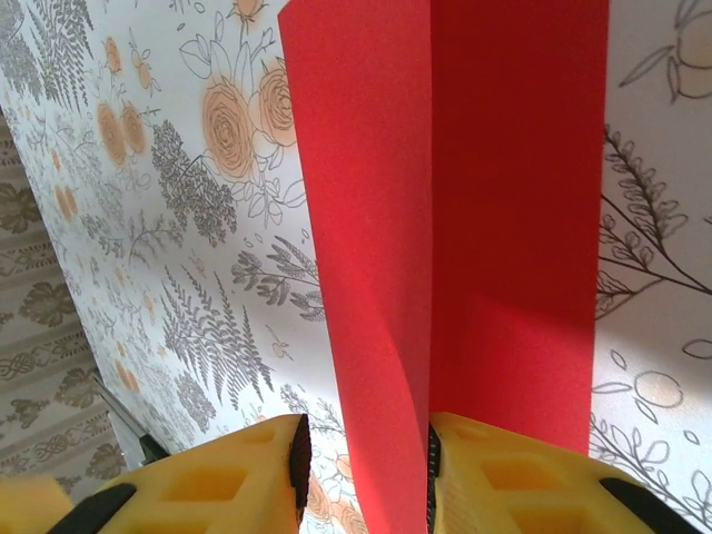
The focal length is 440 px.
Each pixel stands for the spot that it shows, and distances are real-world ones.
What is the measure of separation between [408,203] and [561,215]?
0.042 m

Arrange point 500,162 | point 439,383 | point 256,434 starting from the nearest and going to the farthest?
point 256,434 → point 500,162 → point 439,383

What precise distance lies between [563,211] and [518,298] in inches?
0.98

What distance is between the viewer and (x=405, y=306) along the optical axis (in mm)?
137

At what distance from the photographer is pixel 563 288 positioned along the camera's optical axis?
102 mm

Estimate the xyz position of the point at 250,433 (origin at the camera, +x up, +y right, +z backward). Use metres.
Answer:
(-0.031, -0.020, -0.080)

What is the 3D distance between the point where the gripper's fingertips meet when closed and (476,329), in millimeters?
46

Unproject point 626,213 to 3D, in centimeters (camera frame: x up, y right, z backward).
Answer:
(1.1, 5.5, -8.9)

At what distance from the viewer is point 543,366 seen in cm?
11.2

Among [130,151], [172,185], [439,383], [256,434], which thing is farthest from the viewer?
[130,151]

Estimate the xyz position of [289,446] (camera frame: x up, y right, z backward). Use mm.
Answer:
(-31, -12, -74)

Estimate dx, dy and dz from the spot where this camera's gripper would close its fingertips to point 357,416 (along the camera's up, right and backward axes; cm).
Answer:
(-2.7, -0.2, -8.8)

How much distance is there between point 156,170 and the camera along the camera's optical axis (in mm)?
249

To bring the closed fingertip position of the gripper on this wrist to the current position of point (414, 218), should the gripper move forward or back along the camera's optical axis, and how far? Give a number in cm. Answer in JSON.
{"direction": "forward", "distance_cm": 3.1}

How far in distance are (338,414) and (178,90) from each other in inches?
6.56

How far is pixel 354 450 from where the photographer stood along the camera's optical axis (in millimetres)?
192

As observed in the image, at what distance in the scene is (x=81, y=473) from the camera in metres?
0.683

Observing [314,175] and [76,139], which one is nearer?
[314,175]

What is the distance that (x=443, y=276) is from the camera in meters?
0.123

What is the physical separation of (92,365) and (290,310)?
631mm

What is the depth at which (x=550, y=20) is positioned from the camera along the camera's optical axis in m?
0.086

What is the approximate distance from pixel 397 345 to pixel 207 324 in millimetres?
164

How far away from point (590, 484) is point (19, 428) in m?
0.788

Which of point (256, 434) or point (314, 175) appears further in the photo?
point (314, 175)

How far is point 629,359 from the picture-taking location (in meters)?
0.098

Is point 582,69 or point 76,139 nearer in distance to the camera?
point 582,69

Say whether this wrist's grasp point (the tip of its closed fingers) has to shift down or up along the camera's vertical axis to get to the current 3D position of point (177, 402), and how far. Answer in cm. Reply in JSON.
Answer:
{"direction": "down", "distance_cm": 8.3}
